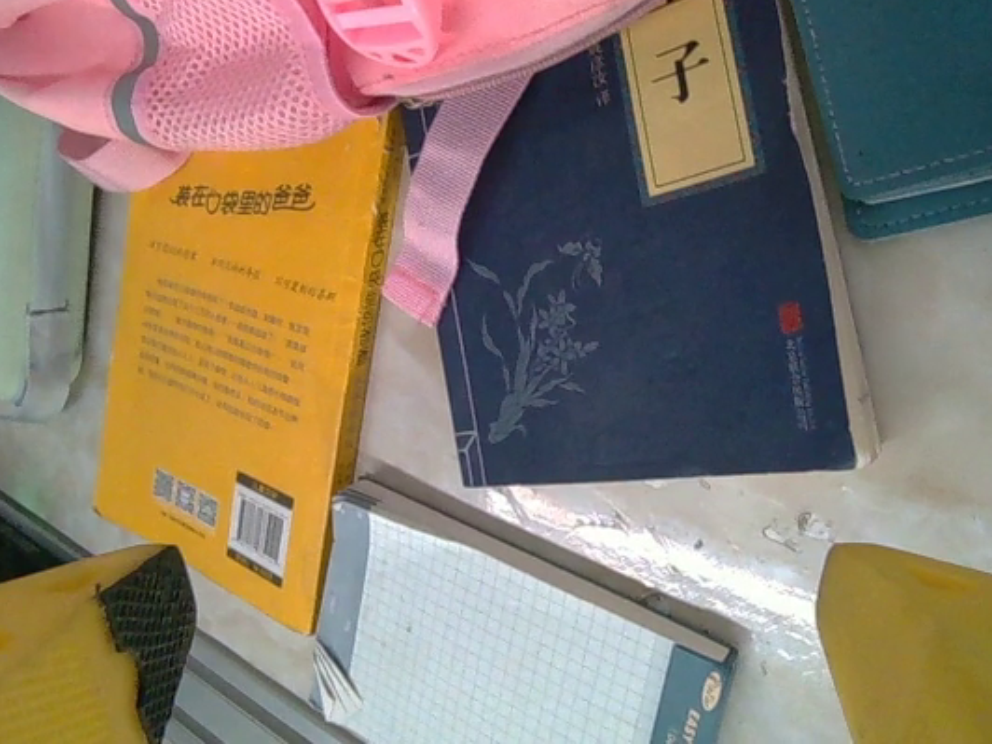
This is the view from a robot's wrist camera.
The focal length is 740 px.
Would the book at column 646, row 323 be cut away before the middle if you cropped the photo bit by bit from its left side?
no

Which way in the image should the grid notebook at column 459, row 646 be dragged so it ends up nearer the book, left or right?
right

